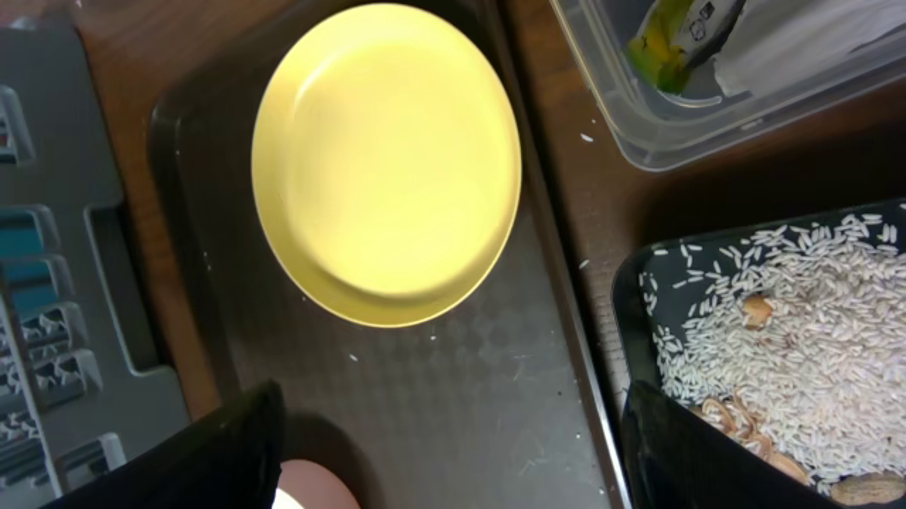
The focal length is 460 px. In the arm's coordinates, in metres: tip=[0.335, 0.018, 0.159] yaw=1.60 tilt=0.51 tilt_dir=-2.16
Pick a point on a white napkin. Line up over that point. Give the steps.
White napkin: pixel (794, 36)
Spot straight below the gripper: (581, 277)
Gap right in the picture ≈ 0.077 m
Gap up in the picture ≈ 0.102 m
Picture right, in the arm's axes = (cos(yaw), sin(yaw)) = (cos(1.60), sin(1.60)) = (-0.029, 1.000)
Picture up, in the arm's axes = (-sin(yaw), cos(yaw)) = (-1.000, -0.029)
Move = gap right × picture right + gap up × picture up = 0.077 × (-0.029, 1.000) + 0.102 × (-1.000, -0.029) = (-0.104, 0.074) m
Goal = tip + move = (0.335, 0.018) + (-0.104, 0.074) = (0.231, 0.092) m
Distance to move = √((-0.104)² + 0.074²) = 0.128 m
Already lined up (within 0.02 m)? 0.128 ≥ 0.02, so no
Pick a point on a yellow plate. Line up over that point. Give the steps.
Yellow plate: pixel (388, 164)
Spot straight below the gripper: (581, 277)
Gap right in the picture ≈ -0.116 m
Gap up in the picture ≈ 0.061 m
Picture right, in the arm's axes = (cos(yaw), sin(yaw)) = (cos(1.60), sin(1.60)) = (-0.029, 1.000)
Picture up, in the arm's axes = (-sin(yaw), cos(yaw)) = (-1.000, -0.029)
Move = gap right × picture right + gap up × picture up = -0.116 × (-0.029, 1.000) + 0.061 × (-1.000, -0.029) = (-0.058, -0.118) m
Goal = tip + move = (0.335, 0.018) + (-0.058, -0.118) = (0.277, -0.100) m
Distance to move = √((-0.058)² + (-0.118)²) = 0.131 m
Already lined up (within 0.02 m)? 0.131 ≥ 0.02, so no
